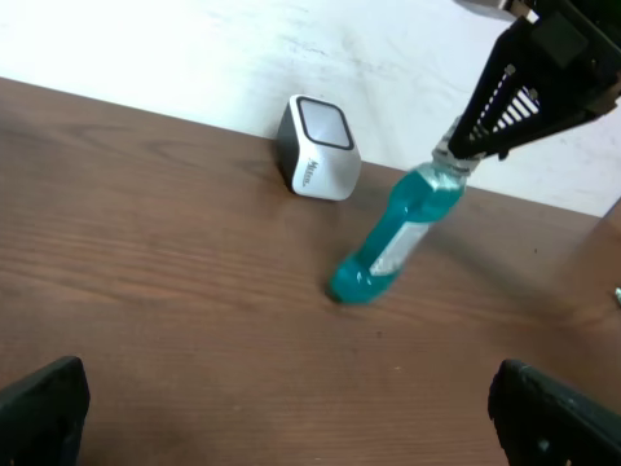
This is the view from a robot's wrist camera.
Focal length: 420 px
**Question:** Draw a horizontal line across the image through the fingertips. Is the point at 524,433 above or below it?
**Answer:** below

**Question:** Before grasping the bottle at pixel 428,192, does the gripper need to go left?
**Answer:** no

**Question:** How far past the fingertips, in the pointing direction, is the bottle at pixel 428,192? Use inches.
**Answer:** 8.6 in

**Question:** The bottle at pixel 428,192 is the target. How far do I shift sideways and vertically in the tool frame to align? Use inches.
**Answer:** right: 4.1 in, down: 1.4 in

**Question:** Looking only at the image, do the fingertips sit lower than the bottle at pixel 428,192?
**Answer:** yes

